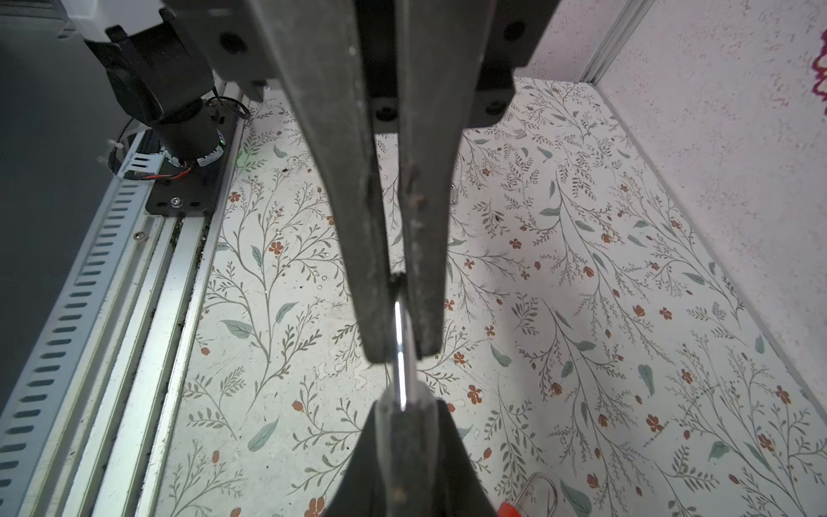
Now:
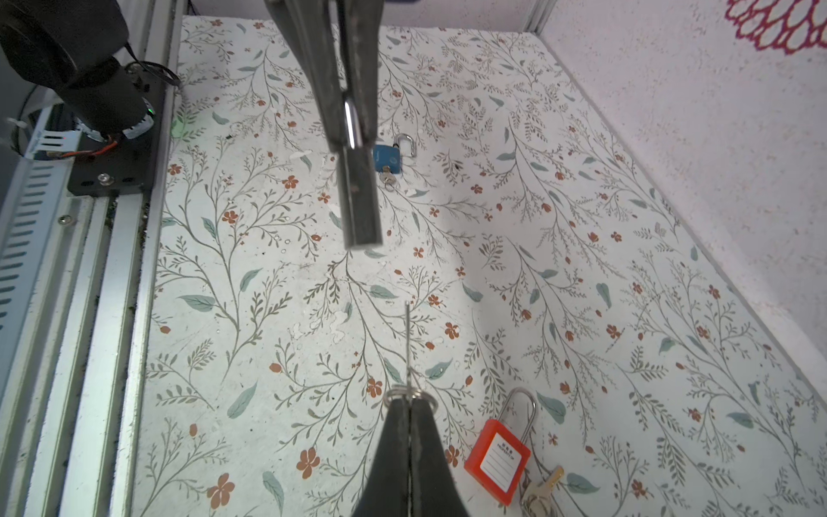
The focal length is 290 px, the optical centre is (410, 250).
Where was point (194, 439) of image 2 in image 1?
[215, 466]
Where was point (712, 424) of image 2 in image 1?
out of view
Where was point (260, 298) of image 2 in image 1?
[293, 332]
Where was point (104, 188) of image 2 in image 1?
[174, 210]
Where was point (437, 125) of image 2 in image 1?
[481, 173]
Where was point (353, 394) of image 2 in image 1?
hidden
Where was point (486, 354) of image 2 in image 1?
[508, 427]
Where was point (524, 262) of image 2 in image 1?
[559, 330]
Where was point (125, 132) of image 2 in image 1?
[199, 160]
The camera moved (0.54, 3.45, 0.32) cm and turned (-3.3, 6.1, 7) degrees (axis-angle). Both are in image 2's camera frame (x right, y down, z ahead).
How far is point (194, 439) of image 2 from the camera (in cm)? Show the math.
In image 1: (215, 466)
Lens distortion: small, but non-square pixels can throw off triangulation
Depth: about 23.1 cm
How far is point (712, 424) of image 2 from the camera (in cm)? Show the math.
In image 1: out of view, so can't triangulate
Depth: about 31.5 cm
